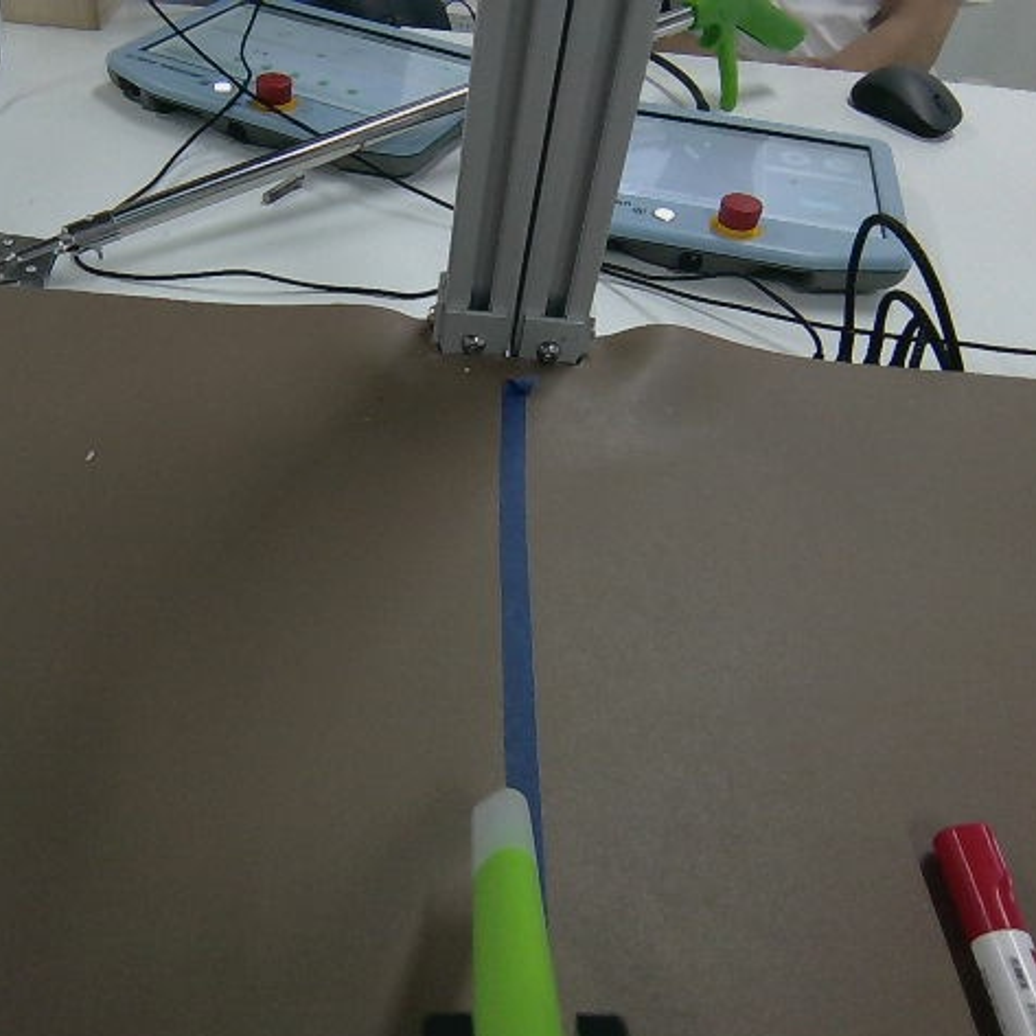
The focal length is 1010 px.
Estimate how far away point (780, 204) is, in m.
0.748
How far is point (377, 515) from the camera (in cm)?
37.3
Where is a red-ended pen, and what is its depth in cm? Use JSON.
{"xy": [969, 853], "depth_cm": 28.2}
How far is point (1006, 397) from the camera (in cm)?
46.3
